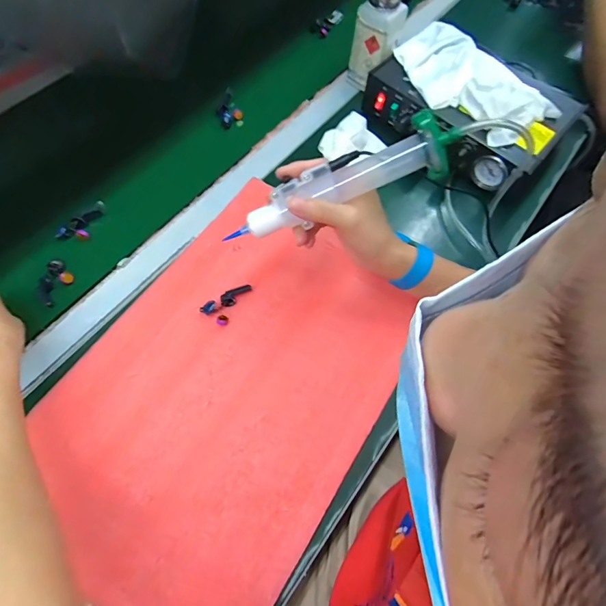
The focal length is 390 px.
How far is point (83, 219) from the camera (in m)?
0.443
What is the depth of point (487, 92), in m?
0.481
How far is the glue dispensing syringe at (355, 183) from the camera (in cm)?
32.1
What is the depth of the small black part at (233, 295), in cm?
41.2
